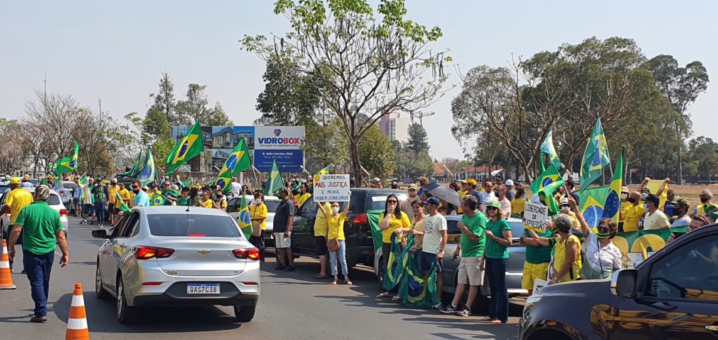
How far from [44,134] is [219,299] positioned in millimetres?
59698

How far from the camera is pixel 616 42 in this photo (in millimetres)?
54230

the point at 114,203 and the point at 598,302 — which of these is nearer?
the point at 598,302

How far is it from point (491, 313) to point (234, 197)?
474 inches

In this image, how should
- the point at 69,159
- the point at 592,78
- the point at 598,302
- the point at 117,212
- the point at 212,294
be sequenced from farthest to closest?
the point at 592,78 > the point at 69,159 > the point at 117,212 > the point at 212,294 > the point at 598,302

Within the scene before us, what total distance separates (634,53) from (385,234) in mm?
46450

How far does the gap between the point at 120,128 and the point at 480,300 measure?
5818cm

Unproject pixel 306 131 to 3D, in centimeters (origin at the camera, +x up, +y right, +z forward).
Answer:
(294, -394, 5695)

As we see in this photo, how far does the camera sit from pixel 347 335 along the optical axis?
9.12 metres

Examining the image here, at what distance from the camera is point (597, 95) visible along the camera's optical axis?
5339 cm

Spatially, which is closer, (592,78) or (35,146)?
(592,78)

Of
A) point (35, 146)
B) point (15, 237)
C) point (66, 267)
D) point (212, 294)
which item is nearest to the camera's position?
point (212, 294)

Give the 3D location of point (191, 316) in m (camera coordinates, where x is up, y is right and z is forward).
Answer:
(-1.97, -2.26, 10.11)

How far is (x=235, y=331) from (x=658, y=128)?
61075mm

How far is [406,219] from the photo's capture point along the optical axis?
13.2 m

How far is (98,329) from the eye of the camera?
9.00m

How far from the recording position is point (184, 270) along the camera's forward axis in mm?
8876

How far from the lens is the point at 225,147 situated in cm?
5392

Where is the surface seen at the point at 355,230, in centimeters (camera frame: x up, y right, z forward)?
(-116, -6, 1452)

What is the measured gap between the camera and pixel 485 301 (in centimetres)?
1223

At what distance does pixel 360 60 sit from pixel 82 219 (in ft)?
46.4

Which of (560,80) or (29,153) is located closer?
(560,80)

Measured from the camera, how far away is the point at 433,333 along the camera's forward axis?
9.56m
